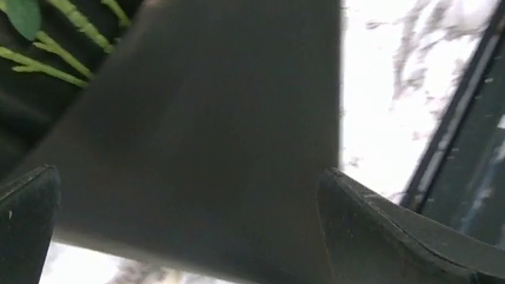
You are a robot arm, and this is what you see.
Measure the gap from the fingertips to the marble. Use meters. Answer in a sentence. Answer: Distance from the claw tips to the marble is estimated at 0.356 m.
